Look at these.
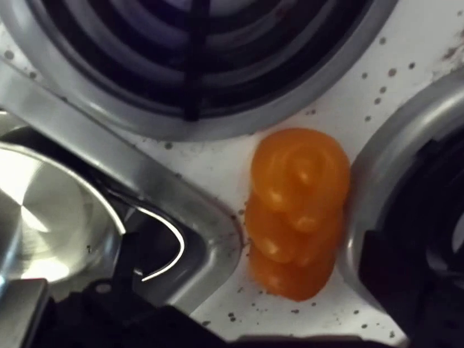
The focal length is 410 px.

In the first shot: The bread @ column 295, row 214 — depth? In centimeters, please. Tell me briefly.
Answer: Its depth is about 14.7 centimeters.
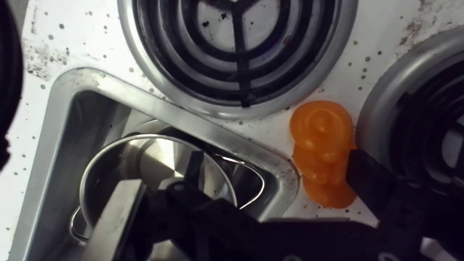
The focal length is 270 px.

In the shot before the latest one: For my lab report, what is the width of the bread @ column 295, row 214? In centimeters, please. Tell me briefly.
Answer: Around 3.7 centimeters, I'd say.
